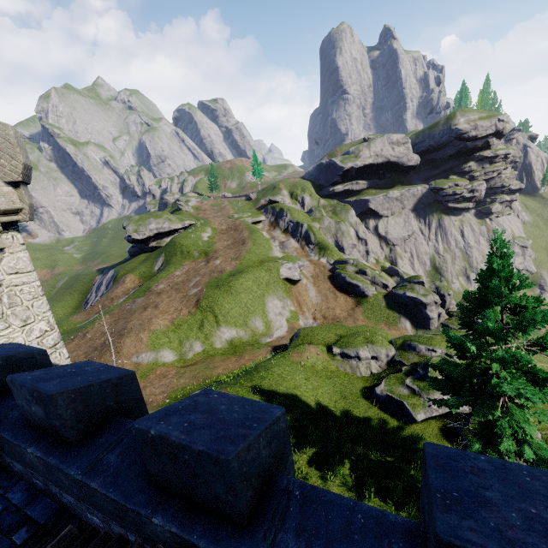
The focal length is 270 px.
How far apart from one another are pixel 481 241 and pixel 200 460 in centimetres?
8303

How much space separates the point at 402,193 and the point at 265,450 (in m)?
73.5

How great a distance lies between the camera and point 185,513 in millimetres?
3047

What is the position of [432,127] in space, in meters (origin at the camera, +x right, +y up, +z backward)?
(39.13, 36.18, -67.50)

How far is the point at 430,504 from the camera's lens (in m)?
2.13

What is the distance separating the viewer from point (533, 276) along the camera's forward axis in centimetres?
6575

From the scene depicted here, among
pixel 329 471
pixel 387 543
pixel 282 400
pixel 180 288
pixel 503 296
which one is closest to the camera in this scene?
pixel 387 543

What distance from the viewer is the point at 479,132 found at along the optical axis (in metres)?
61.7

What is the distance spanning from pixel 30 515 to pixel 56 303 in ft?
224

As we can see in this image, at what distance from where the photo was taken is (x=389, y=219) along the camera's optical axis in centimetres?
6725

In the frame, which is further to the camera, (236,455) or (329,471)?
(329,471)

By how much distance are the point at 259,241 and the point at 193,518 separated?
143 ft

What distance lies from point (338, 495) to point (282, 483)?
0.64 m

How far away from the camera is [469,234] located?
67312 millimetres

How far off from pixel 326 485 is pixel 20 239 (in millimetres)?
17177

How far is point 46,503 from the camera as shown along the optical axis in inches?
174

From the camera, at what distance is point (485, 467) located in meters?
2.55

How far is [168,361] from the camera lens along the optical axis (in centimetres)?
2708

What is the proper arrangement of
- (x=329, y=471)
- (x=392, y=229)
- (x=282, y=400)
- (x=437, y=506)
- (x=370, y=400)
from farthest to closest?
(x=392, y=229) → (x=370, y=400) → (x=282, y=400) → (x=329, y=471) → (x=437, y=506)

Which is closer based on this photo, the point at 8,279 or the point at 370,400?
the point at 8,279

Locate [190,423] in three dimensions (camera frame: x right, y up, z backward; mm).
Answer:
(-951, -1702, -3121)

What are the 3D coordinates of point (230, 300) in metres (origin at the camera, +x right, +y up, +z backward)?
(-5.15, -3.11, -32.62)

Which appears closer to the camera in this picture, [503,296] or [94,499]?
[94,499]
